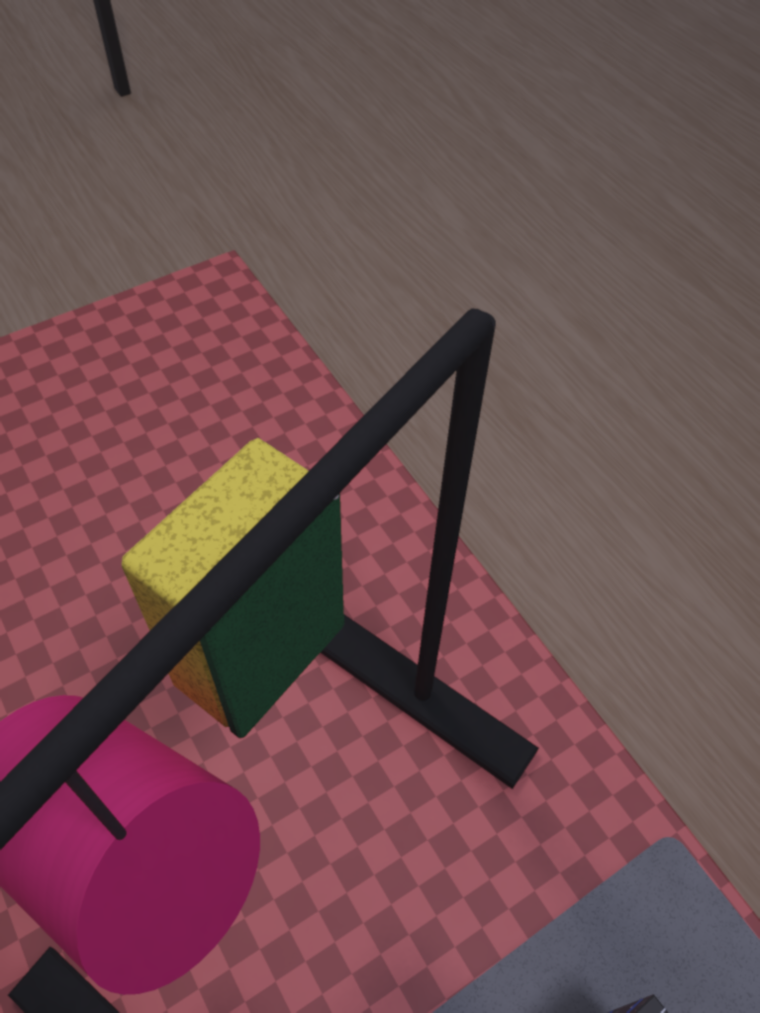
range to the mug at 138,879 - 0.9 ft
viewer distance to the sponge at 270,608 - 0.9 ft
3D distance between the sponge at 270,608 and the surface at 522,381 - 5.6 ft
